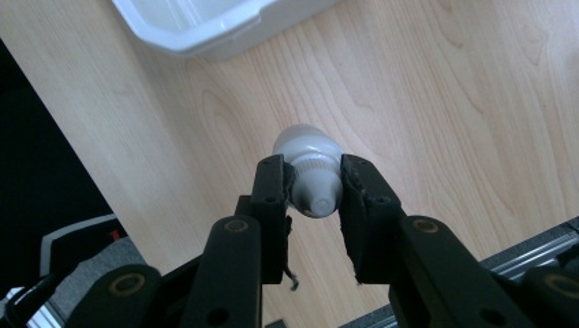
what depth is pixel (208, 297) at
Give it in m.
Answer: 0.05 m
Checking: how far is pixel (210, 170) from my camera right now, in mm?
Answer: 269 mm
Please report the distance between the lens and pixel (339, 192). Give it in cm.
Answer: 10 cm
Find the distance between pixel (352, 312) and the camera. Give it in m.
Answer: 0.31 m
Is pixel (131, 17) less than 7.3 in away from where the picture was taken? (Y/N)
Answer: Y
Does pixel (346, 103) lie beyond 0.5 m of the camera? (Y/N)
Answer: N
